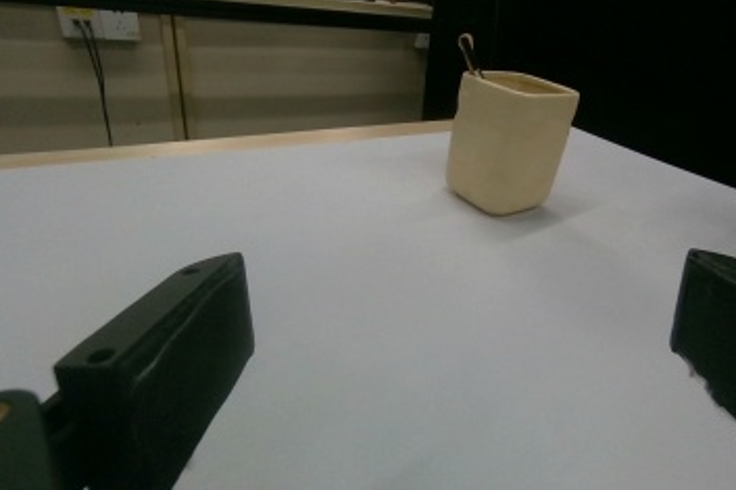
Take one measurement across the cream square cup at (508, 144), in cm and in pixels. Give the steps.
Real span ≈ 10.1 cm
Edges: (453, 130), (562, 158)
Apparent span = √((562 − 453)² + (158 − 130)²) = 113 px
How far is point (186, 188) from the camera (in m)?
0.37
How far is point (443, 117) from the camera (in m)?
1.52
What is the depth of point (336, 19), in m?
1.19
